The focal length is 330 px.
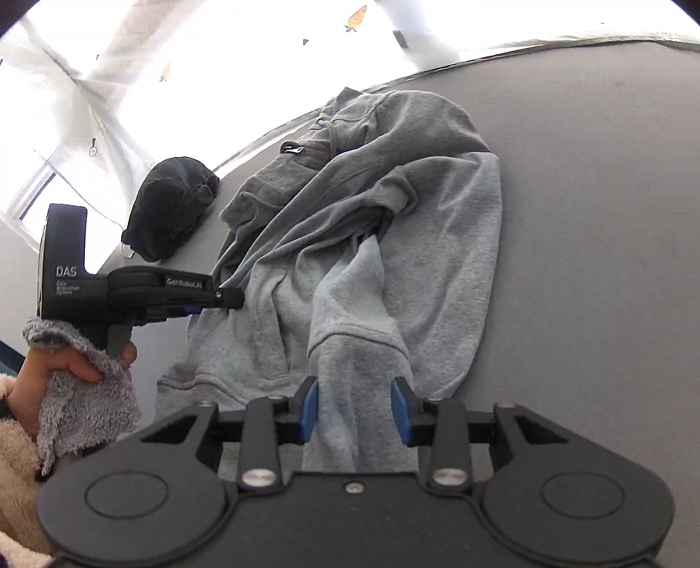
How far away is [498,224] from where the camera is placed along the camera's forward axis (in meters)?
0.258

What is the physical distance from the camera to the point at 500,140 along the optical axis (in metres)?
0.338

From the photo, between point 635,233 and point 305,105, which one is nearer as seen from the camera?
point 635,233

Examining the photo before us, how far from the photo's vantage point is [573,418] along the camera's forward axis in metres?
0.169

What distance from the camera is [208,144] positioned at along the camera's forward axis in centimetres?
72.9

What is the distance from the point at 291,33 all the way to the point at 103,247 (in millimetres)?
765

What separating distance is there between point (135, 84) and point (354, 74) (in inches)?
22.75

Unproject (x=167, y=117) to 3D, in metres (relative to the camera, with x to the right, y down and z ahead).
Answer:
(-0.504, -0.493, 0.655)

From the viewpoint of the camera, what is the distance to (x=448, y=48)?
1.416 ft

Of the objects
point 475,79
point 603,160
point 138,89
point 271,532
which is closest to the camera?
point 271,532

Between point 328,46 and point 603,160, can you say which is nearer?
point 603,160

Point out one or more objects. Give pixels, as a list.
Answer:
- sleeve cuff (359,349)
- hoodie (393,227)
- fluffy sleeve (65,372)

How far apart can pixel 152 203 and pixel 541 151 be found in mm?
678

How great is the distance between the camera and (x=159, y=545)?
1.31 inches

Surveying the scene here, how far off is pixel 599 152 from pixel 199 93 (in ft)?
2.593

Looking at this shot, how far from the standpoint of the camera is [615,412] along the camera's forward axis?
0.153m

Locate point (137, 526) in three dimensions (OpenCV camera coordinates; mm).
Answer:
(-37, 37, 36)

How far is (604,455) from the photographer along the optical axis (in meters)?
0.052
